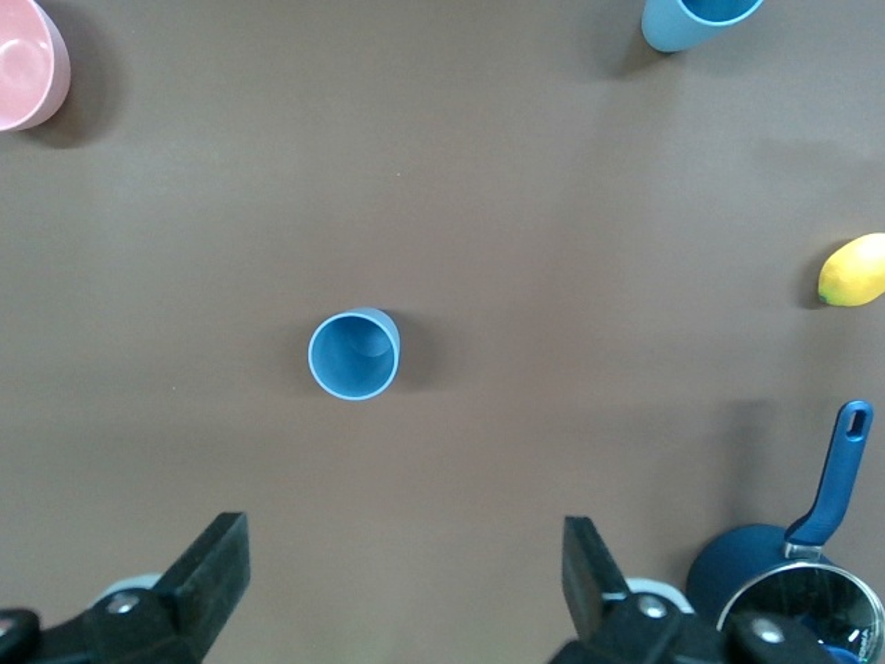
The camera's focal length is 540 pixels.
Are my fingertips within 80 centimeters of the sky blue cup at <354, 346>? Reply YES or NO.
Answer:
YES
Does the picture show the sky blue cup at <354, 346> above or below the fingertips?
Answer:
above
